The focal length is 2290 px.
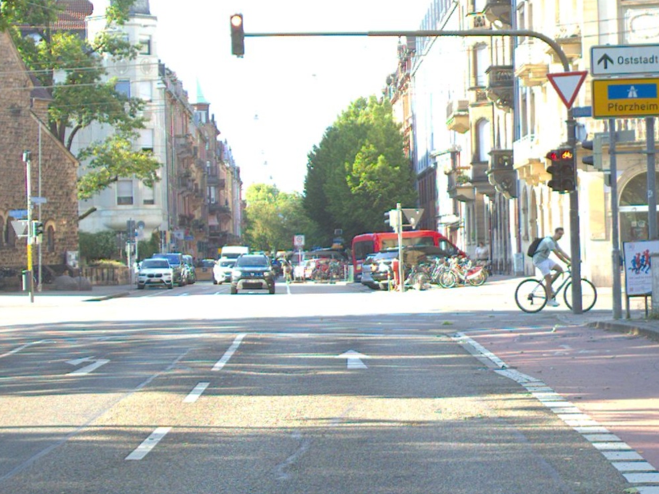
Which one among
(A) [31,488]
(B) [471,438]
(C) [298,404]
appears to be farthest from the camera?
(C) [298,404]

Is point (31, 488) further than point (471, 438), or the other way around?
point (471, 438)

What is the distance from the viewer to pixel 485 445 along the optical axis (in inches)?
646

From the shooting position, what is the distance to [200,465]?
15369mm

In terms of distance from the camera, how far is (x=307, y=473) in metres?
14.8

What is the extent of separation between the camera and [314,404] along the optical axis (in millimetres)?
20871

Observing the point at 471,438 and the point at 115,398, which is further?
the point at 115,398

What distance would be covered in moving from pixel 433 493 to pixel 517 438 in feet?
11.9

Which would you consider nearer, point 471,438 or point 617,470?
point 617,470

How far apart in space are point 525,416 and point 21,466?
5.08 m

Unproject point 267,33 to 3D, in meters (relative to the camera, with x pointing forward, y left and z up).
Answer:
(45.83, 1.24, 4.24)

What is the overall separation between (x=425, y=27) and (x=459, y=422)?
2663 cm

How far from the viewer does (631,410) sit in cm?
1930

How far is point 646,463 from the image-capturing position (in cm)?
1489

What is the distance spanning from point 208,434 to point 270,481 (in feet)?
11.4

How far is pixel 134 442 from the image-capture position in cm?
1717

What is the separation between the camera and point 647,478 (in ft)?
46.1

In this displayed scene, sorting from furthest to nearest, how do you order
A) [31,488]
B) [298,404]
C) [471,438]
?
[298,404] → [471,438] → [31,488]

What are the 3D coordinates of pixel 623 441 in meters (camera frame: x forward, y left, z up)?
(16.50, -2.14, -1.40)

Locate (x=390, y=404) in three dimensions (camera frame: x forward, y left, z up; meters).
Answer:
(20.63, -0.54, -1.41)

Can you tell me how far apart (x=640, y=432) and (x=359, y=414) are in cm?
319

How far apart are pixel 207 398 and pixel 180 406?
3.41ft

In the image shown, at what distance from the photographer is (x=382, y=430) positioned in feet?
59.1
